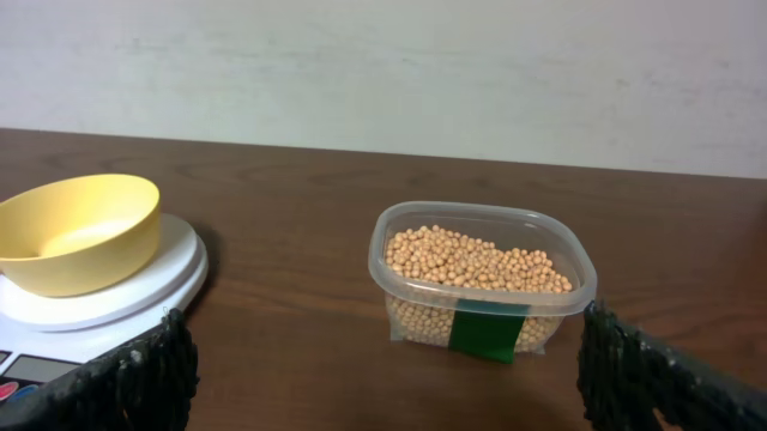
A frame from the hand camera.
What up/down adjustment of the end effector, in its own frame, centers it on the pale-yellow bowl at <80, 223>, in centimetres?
7.3 down
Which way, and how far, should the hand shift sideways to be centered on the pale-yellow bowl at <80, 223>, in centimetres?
25.7 to the left
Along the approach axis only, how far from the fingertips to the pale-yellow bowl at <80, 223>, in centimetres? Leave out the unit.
22.3
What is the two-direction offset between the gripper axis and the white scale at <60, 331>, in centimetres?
22.2 to the left / 11.3 down
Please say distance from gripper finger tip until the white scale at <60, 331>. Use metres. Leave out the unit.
0.283
